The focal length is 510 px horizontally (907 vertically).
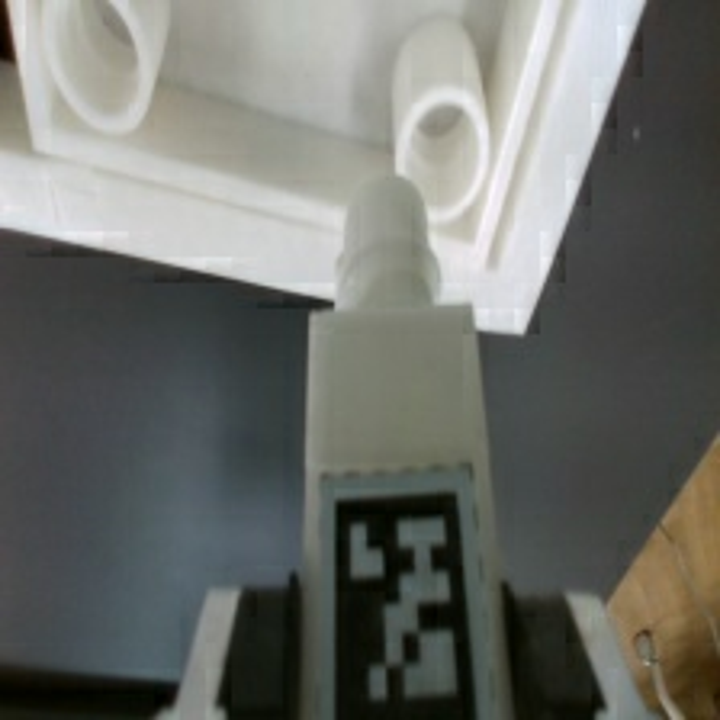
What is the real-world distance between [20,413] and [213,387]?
0.108 m

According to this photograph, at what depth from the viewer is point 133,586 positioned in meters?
0.362

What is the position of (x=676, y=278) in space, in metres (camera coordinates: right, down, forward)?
(0.149, -0.020, 0.244)

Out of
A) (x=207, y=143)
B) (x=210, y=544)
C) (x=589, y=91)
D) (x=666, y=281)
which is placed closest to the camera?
(x=589, y=91)

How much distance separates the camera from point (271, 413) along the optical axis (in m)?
0.283

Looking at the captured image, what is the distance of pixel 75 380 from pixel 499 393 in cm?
22.7

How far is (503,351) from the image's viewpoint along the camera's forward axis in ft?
0.863

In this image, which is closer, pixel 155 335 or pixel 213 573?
pixel 155 335

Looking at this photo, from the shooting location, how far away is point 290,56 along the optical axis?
190mm

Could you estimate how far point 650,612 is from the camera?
204.6 cm

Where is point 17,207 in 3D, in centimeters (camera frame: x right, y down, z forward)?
(-12.8, -3.0, 18.7)

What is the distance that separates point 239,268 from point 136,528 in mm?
184

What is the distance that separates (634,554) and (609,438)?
88 mm

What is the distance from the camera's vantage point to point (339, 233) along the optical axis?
0.192 meters

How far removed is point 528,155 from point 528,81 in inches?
0.63

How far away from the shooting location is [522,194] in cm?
18.4

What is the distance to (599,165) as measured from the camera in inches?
8.48

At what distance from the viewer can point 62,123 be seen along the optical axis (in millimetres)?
175

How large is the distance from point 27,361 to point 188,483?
0.302 feet

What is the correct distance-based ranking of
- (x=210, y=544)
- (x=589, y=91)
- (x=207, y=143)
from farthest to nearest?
(x=210, y=544), (x=207, y=143), (x=589, y=91)

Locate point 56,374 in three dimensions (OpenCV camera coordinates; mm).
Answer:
(-162, 6, 266)

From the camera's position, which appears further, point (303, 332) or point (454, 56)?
point (303, 332)
